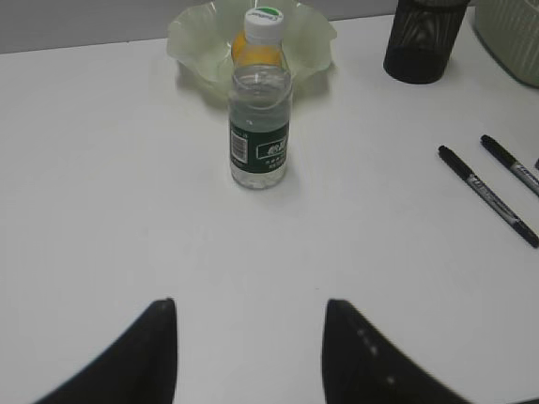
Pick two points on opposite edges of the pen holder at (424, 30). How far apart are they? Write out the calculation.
Physical span ≈ 7.5 cm
Edge pixels: (392, 29), (453, 45)
Span in the image = sqrt((453 - 392)^2 + (45 - 29)^2) = 63 px
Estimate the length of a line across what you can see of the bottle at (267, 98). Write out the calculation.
Physical span ≈ 5.5 cm
Edge pixels: (229, 98), (291, 98)
Span in the image = 291 - 229 = 62 px
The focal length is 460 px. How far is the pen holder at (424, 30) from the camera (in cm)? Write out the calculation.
Distance = focal length * physical span / span in the image = 460 * 7.5 / 63 = 54.8 cm
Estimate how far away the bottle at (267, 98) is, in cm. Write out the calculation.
Distance = focal length * physical span / span in the image = 460 * 5.5 / 62 = 40.8 cm
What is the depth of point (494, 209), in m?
0.45
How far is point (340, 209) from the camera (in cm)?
45.6
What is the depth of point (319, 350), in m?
0.36
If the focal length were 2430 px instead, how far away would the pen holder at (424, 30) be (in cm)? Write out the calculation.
Distance = focal length * physical span / span in the image = 2430 * 7.5 / 63 = 289.3 cm
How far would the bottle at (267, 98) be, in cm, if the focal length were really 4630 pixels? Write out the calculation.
Distance = focal length * physical span / span in the image = 4630 * 5.5 / 62 = 410.7 cm
